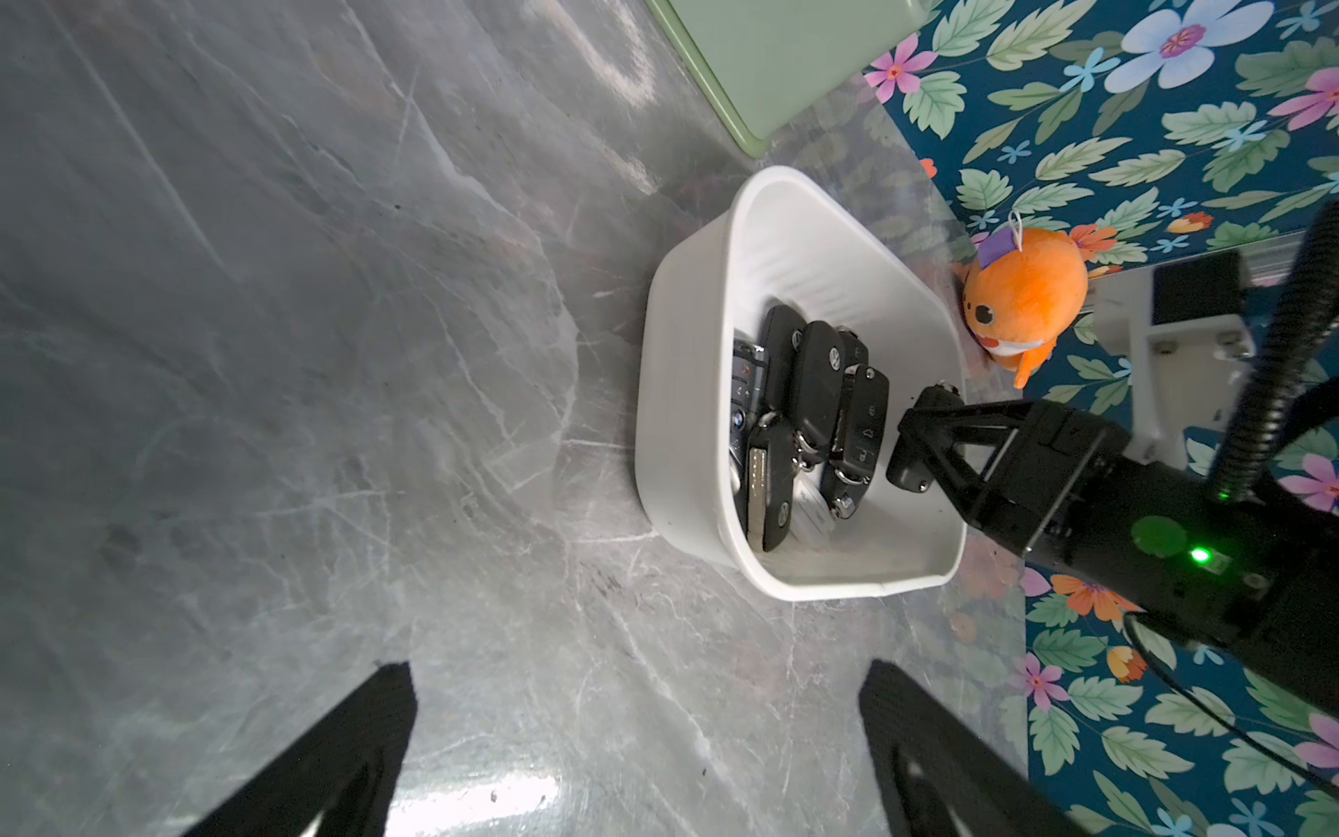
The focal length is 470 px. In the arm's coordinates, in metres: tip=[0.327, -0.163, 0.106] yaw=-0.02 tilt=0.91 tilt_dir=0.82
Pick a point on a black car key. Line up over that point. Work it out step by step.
Black car key: at (862, 413)
Where the gripper would land: (476, 608)
Offset right in the picture ~ 0.218 m
Offset up in the picture ~ 0.083 m
Picture right, in the arm's axes = (cos(yaw), sin(yaw)) = (cos(-0.02), sin(-0.02)) = (1.000, -0.020)
Picture up, in the arm's axes = (-sin(yaw), cos(yaw)) = (0.020, 1.000)
Move = offset right * picture right + offset up * picture up = 0.218 * (1.000, -0.020) + 0.083 * (0.020, 1.000) = (0.220, 0.079) m
New position = tip + move = (0.327, -0.163) + (0.220, 0.079) = (0.547, -0.084) m
Length of the move = sqrt(0.220**2 + 0.079**2) = 0.234 m
Lined up before the move (within 0.02 m)? 0.234 >= 0.02, so no
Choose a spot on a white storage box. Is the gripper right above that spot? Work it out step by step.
White storage box: at (783, 248)
Where the gripper would land: (476, 608)
Offset right in the picture ~ 0.132 m
Offset up in the picture ~ 0.154 m
Picture right, in the arm's axes = (cos(yaw), sin(yaw)) = (cos(-0.02), sin(-0.02)) = (1.000, -0.020)
Picture up, in the arm's axes = (-sin(yaw), cos(yaw)) = (0.020, 1.000)
Move = offset right * picture right + offset up * picture up = 0.132 * (1.000, -0.020) + 0.154 * (0.020, 1.000) = (0.135, 0.151) m
New position = tip + move = (0.327, -0.163) + (0.135, 0.151) = (0.462, -0.012) m
Length of the move = sqrt(0.135**2 + 0.151**2) = 0.203 m
Lined up (within 0.02 m)? 0.203 >= 0.02, so no
